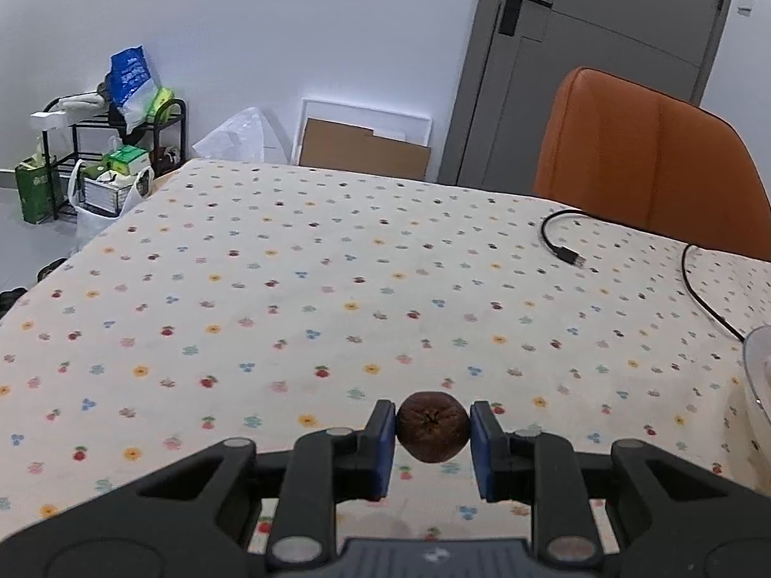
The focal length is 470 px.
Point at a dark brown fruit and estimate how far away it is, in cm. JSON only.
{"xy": [434, 427], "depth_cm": 13.4}
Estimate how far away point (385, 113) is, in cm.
149.2
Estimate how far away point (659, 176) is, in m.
0.607
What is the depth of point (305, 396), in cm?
20.7
